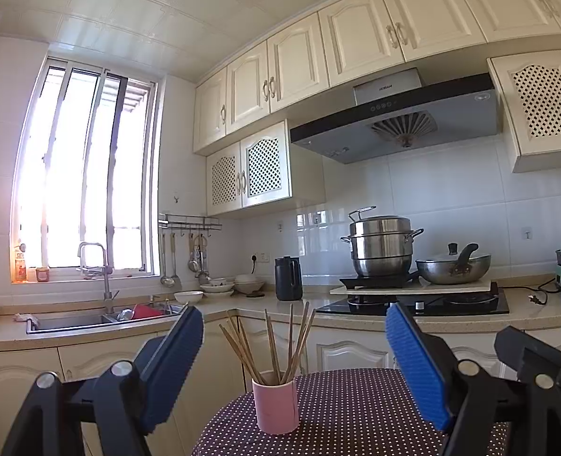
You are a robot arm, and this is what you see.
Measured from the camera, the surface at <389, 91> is one hundred eight centimetres away.
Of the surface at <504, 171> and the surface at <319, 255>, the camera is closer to the surface at <504, 171>.
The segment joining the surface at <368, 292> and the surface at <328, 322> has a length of twenty centimetres.
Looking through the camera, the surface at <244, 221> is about two hundred nineteen centimetres away.
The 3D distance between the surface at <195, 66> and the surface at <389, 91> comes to one hundred forty-one centimetres.
